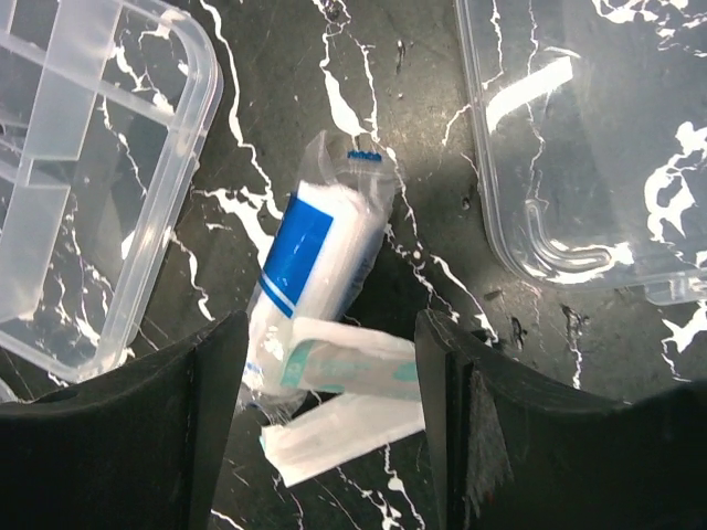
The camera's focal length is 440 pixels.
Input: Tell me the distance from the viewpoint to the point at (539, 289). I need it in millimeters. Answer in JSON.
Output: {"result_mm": 170}
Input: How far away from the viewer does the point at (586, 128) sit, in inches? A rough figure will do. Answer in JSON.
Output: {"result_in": 6}
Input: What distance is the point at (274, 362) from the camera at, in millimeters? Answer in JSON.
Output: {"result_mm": 161}
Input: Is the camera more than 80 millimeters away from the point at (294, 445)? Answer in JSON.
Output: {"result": true}
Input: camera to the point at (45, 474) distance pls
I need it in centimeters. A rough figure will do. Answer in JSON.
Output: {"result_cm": 5}
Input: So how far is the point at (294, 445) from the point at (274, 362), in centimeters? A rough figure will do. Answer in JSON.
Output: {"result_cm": 6}
